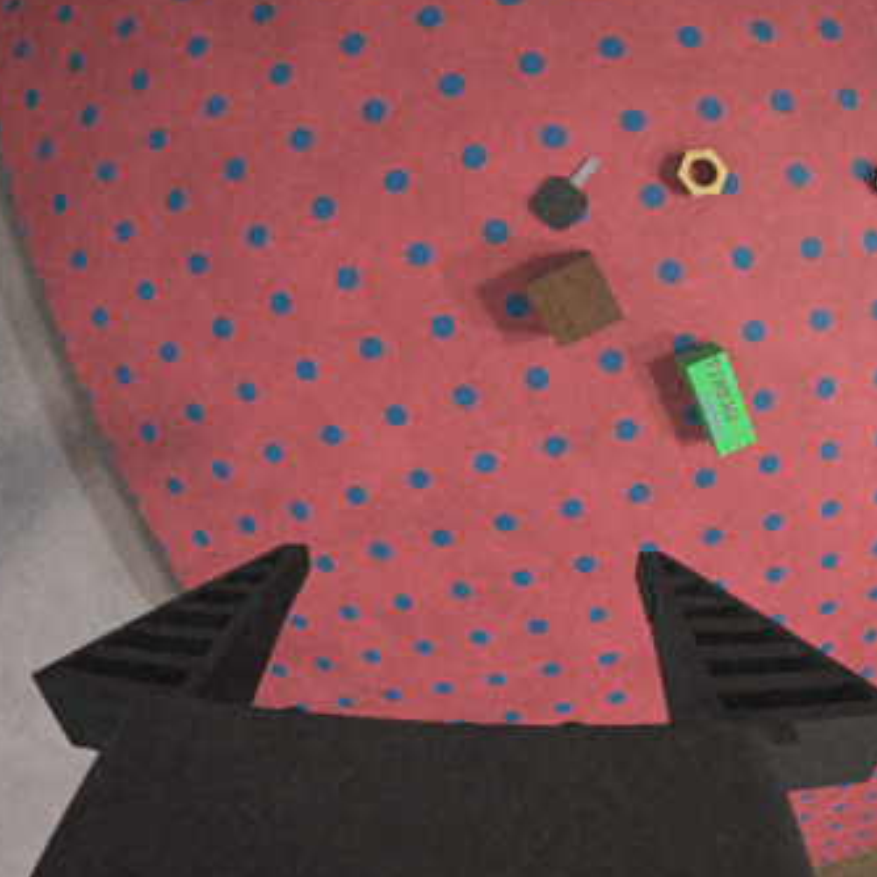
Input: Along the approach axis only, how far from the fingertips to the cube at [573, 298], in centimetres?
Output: 21.0 cm.
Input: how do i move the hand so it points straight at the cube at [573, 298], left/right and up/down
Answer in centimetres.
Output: Right by 3.7 cm, then up by 2.7 cm.
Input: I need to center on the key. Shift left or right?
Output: Right.
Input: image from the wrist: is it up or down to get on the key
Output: Up.
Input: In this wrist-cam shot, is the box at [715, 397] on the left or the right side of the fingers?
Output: Right.
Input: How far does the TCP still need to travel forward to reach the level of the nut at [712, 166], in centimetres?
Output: 24.0 cm.
